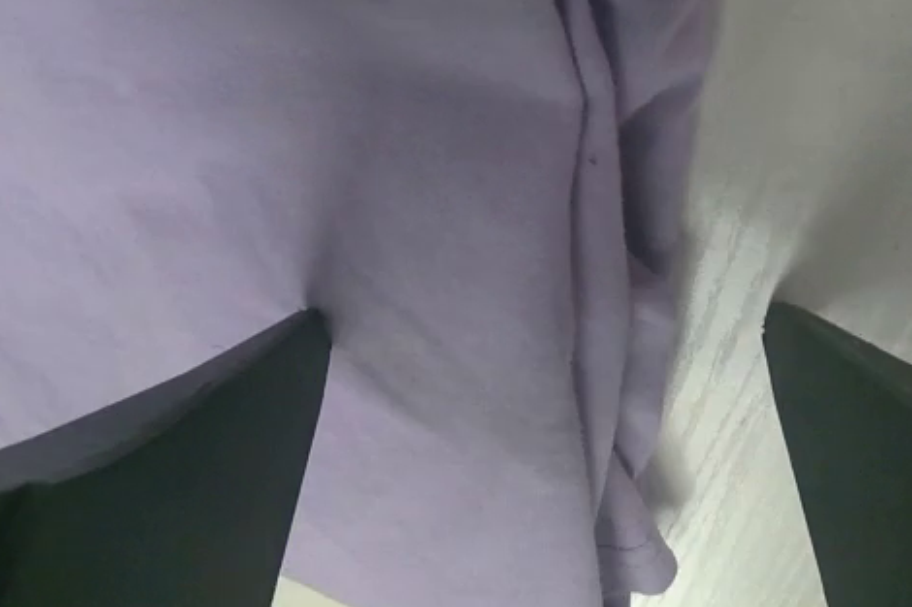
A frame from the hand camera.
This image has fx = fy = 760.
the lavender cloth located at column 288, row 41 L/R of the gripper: left
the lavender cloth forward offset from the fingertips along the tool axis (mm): 18
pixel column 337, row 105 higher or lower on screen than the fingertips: higher
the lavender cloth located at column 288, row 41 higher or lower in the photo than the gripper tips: higher
